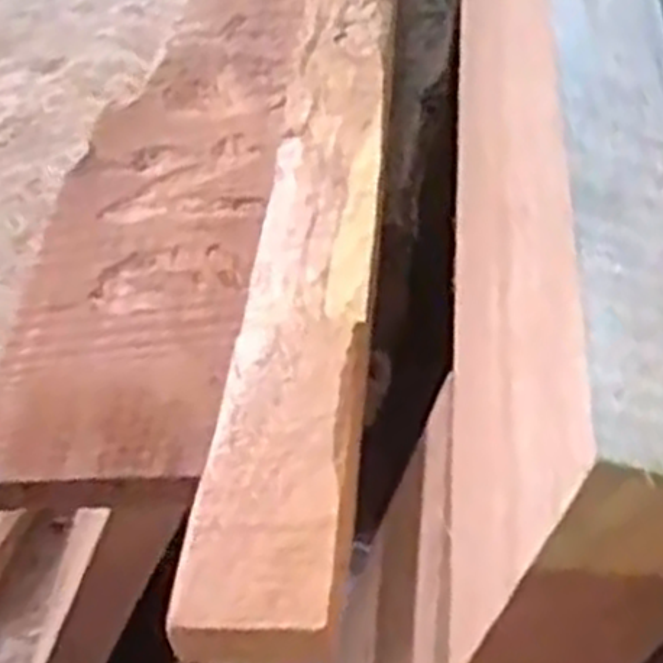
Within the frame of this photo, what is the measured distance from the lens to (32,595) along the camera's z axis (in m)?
1.105

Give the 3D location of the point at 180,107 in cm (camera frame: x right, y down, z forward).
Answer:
(-6.6, -9.7, 47.3)

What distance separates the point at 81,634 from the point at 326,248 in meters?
0.420

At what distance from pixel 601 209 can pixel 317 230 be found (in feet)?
0.506

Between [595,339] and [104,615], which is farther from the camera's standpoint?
[104,615]

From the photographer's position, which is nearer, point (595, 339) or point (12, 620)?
point (595, 339)

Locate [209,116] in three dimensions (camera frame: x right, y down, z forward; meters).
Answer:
(-0.053, -0.093, 0.469)

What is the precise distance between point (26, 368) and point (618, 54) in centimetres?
22.1

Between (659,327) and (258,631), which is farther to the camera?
(258,631)

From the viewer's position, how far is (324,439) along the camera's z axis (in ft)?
1.015

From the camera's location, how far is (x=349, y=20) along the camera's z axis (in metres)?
0.459

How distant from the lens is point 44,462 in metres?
0.350

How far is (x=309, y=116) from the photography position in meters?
0.425

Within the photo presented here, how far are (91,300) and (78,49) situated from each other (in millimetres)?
1702

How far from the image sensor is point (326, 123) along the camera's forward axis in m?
0.420

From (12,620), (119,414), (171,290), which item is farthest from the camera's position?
(12,620)

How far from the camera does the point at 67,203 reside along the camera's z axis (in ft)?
1.444

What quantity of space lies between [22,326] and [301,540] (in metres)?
0.159

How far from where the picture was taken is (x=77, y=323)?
0.396 metres

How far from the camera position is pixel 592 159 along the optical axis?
0.832 ft

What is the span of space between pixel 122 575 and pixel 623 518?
53.1 cm

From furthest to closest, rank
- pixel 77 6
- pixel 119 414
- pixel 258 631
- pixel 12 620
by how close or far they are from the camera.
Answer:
pixel 77 6 → pixel 12 620 → pixel 119 414 → pixel 258 631

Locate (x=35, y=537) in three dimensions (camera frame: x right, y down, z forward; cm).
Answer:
(-30.0, 20.9, 111.9)
